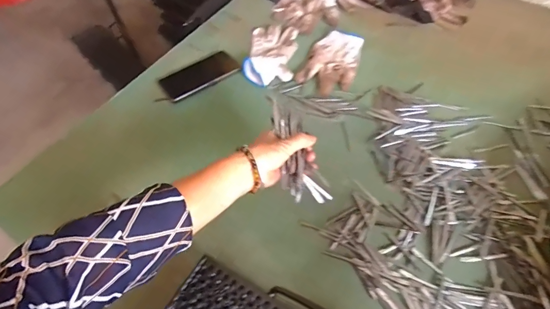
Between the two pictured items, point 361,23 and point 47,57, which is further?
point 47,57

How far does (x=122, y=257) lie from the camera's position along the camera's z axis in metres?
0.280

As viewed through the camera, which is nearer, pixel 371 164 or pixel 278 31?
pixel 371 164

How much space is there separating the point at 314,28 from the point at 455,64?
0.356 meters

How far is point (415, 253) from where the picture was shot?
466 millimetres

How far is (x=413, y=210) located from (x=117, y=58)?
150.1 centimetres

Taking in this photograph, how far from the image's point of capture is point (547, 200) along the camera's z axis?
515mm

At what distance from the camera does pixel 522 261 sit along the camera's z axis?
0.457 meters

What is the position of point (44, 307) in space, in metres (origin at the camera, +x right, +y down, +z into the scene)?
(-0.163, 0.108, 0.223)

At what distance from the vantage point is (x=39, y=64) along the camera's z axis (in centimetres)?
137.4

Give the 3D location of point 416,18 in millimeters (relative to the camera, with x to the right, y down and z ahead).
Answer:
(332, -320, 746)

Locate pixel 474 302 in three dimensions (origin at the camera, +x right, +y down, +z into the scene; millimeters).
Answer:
(273, 202, 433)

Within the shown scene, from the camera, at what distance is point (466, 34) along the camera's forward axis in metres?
0.765

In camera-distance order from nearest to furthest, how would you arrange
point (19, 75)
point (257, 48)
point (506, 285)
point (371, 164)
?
point (506, 285)
point (371, 164)
point (257, 48)
point (19, 75)

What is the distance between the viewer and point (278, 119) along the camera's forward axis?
45.2cm

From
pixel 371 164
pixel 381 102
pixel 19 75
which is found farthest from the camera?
pixel 19 75

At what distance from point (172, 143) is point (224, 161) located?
13.29 inches

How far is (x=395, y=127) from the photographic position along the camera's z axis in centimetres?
58.9

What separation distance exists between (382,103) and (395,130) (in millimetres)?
63

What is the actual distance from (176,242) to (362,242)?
27.5 cm

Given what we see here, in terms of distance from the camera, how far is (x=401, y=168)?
540 mm

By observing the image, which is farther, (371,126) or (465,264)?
(371,126)

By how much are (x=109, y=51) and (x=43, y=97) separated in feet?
1.187
